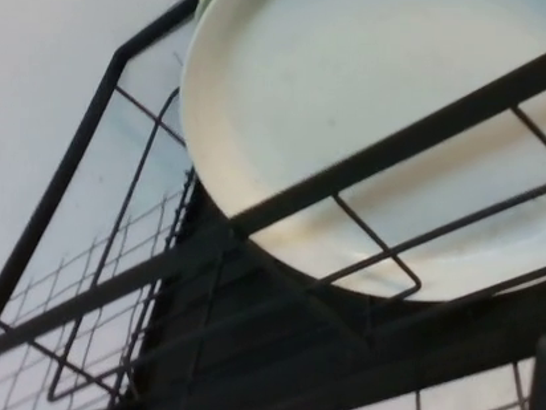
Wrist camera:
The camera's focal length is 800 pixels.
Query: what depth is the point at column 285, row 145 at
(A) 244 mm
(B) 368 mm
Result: B
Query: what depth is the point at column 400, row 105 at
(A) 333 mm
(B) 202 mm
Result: A
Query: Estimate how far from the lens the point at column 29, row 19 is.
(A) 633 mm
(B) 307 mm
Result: A
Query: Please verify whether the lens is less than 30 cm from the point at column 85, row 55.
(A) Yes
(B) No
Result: B
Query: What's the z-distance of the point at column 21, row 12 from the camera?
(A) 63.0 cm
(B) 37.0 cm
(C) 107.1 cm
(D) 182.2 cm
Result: A
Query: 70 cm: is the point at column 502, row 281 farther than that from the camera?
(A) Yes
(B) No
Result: B
